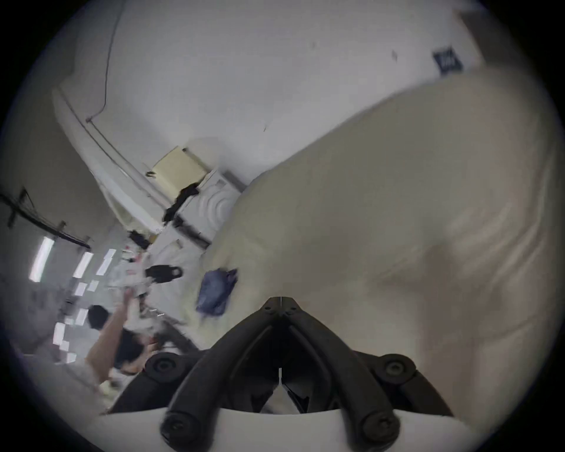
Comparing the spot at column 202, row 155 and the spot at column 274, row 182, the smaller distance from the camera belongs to the spot at column 274, row 182.
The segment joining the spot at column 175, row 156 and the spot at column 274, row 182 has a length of 1.170 m.
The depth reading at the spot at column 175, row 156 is 1.337 m.
